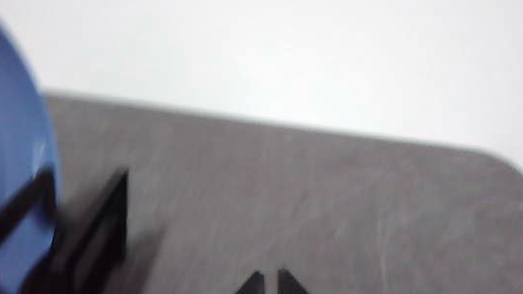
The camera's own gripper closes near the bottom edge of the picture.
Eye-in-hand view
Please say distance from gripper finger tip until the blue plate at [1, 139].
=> 27.5 centimeters.
